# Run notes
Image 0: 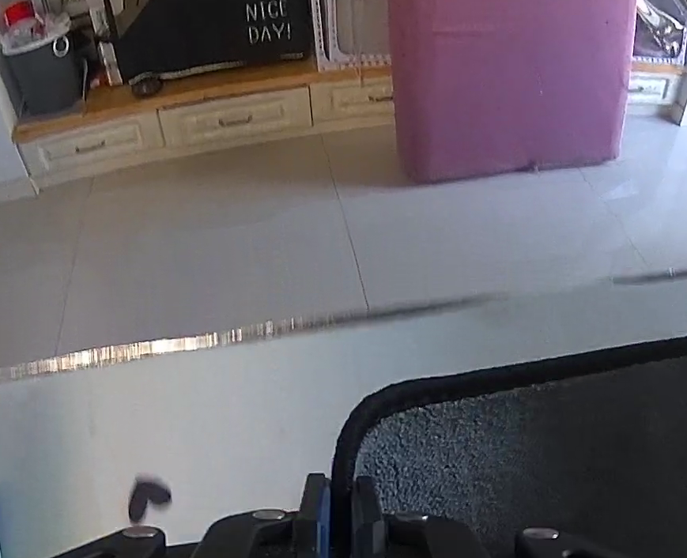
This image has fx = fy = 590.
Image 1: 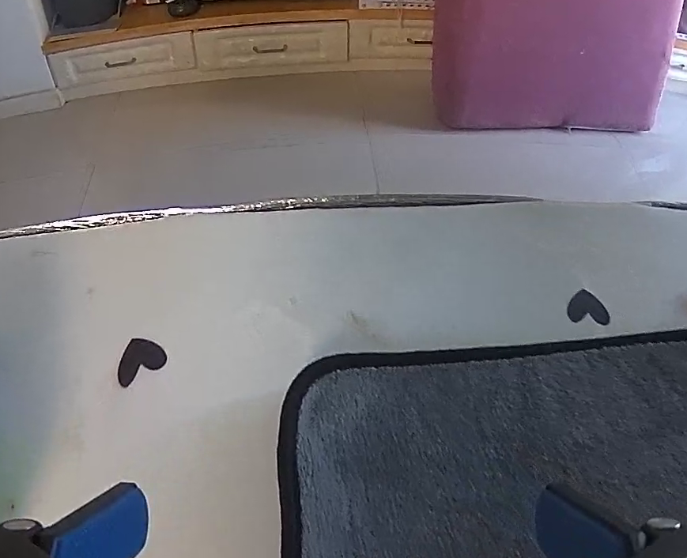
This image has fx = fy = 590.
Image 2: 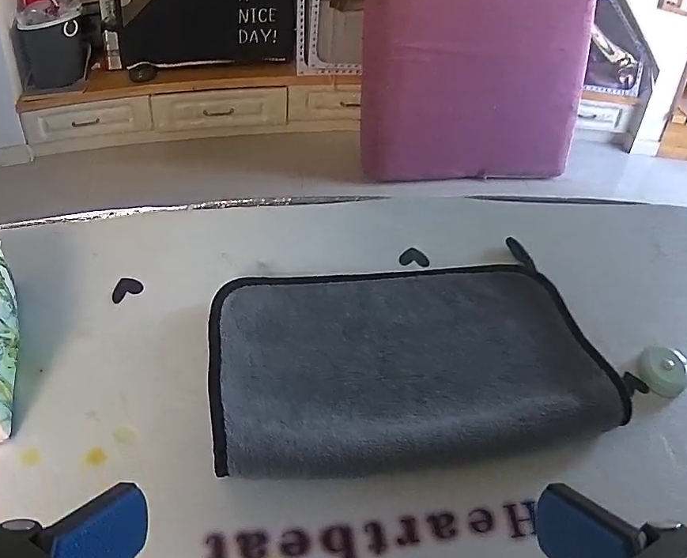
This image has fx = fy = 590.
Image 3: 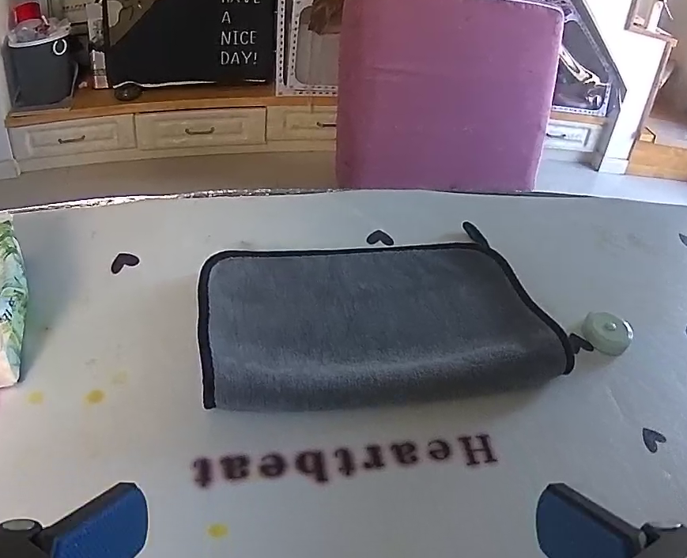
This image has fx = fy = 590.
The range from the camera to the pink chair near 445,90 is 1.84 metres.
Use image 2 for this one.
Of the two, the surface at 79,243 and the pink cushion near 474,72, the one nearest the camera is the surface at 79,243.
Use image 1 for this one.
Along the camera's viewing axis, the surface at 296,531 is 0.23 metres out.
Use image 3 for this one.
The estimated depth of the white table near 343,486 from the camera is 0.38 metres.
